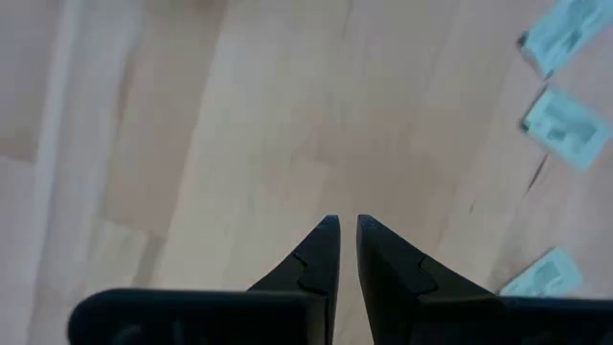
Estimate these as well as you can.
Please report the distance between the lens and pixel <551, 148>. Roughly 21.7 centimeters.
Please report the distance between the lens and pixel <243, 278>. Roughly 22.0 centimeters.
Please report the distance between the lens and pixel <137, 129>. Roughly 20.1 centimeters.
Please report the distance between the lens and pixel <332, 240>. Roughly 8.4 centimeters.
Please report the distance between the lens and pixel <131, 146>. Roughly 20.2 centimeters.
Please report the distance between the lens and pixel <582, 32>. Roughly 20.5 centimeters.
